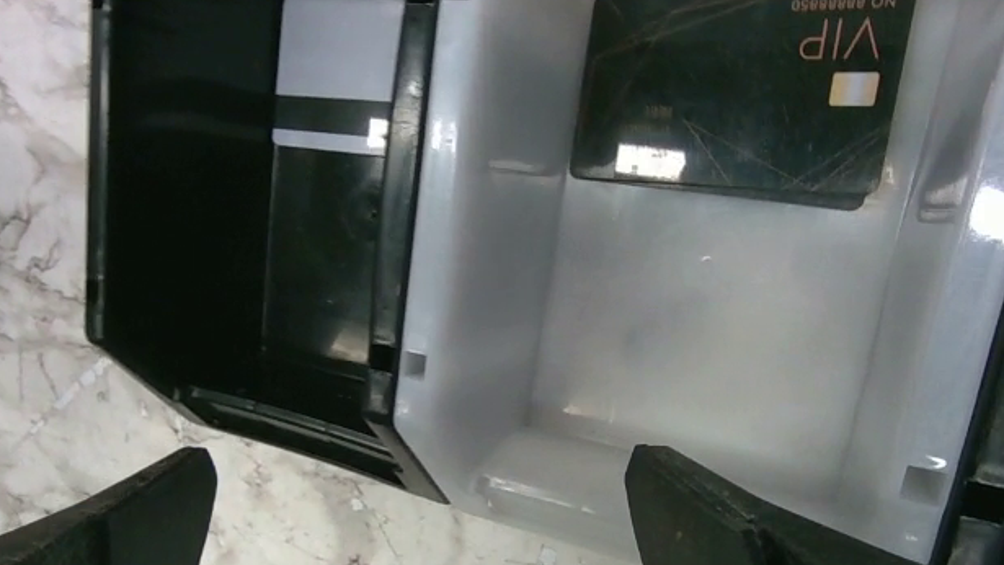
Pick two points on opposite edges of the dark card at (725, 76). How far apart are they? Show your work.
Physical size ≈ 8.6 cm
Edge pixels: (588, 60), (894, 97)
Size in pixels = √((894 − 588)² + (97 − 60)²) = 308 px
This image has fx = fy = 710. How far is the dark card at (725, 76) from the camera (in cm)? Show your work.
Depth = focal length × physical size ÷ size in pixels = 710 × 8.6 ÷ 308 = 19.8 cm
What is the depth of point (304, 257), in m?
0.28
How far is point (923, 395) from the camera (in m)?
0.13
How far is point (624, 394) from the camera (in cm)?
23.3
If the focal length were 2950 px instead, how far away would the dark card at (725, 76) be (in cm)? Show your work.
Depth = focal length × physical size ÷ size in pixels = 2950 × 8.6 ÷ 308 = 82.4 cm
